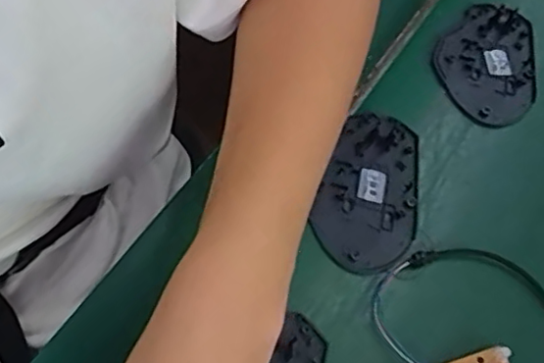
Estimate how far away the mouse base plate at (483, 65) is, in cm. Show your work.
Edge pixels: (483, 3), (483, 127)
True size ≈ 9.3 cm
Size in pixels = 127 - 3 = 124 px
Focal length ≈ 610 px
Depth = focal length × true size / size in pixels = 610 × 9.3 / 124 = 45.8 cm
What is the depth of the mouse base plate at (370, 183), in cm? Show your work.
Edge pixels: (366, 112), (365, 275)
True size ≈ 10.7 cm
Size in pixels = √((366 - 365)² + (275 - 112)²) = 163 px
Depth = focal length × true size / size in pixels = 610 × 10.7 / 163 = 40.0 cm
